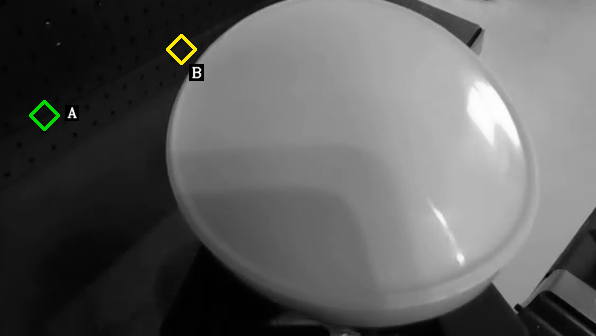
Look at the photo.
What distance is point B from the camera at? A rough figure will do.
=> Approximately 0.46 meters
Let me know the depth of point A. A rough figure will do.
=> Approximately 0.35 meters
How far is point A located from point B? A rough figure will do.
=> Approximately 0.18 meters
